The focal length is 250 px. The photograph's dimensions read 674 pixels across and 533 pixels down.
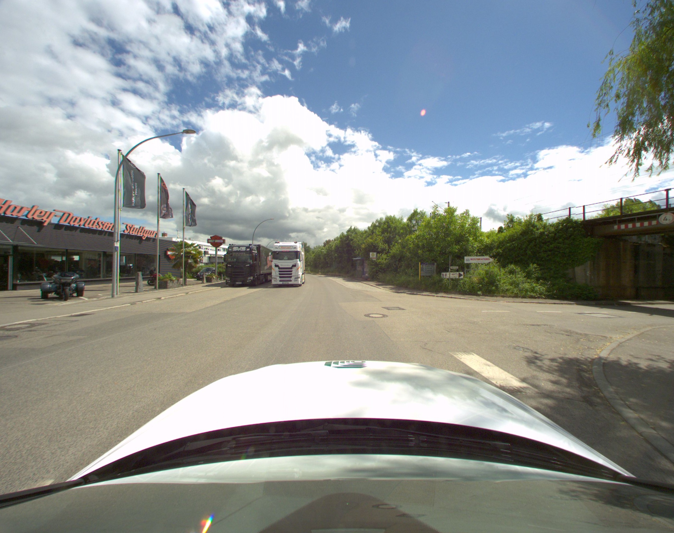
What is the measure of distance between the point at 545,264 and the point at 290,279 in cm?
2003

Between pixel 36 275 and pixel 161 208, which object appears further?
pixel 36 275

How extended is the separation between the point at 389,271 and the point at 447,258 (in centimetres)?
841

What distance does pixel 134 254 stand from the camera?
23.8 m

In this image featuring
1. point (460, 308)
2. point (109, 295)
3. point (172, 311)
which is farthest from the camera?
point (109, 295)

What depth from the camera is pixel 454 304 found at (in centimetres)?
1226

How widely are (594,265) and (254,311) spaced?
22.5 meters

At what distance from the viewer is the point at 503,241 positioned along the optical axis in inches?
839

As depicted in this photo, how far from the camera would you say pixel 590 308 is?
43.9ft

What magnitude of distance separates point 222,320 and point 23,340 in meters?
4.01

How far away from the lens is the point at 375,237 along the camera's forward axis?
103 feet

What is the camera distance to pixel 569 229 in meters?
18.4

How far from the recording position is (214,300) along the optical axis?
41.6 feet

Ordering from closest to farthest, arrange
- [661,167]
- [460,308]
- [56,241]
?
[661,167] < [460,308] < [56,241]

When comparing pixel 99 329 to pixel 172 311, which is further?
pixel 172 311

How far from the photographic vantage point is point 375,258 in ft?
101

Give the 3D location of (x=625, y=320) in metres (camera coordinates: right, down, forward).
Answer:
(11.32, 2.17, 10.07)

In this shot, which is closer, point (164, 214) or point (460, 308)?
point (460, 308)

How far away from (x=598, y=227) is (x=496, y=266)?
715 centimetres

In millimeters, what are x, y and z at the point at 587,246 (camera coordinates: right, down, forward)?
(17211, -1280, 17631)

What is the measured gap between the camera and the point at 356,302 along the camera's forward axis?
11534mm

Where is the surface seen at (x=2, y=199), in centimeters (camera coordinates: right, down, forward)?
(-1926, -367, 1431)

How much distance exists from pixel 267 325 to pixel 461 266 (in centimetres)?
1743
